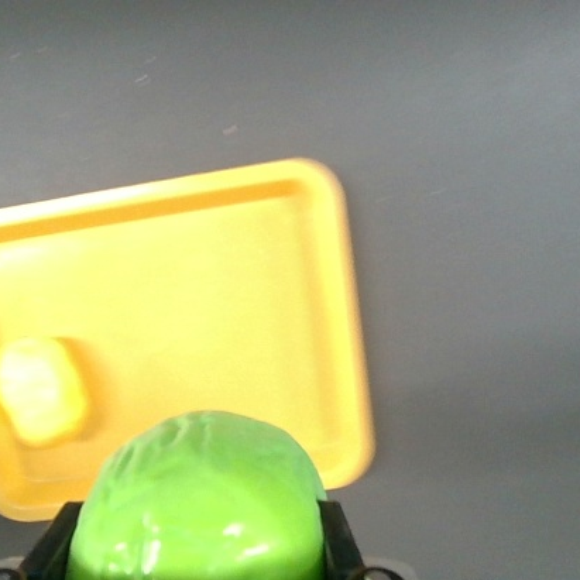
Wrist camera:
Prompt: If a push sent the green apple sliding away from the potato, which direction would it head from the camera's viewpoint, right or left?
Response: right

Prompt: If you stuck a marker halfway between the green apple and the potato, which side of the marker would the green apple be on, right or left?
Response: right

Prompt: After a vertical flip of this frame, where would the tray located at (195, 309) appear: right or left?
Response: left

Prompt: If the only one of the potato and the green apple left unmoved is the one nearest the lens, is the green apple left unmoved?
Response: yes

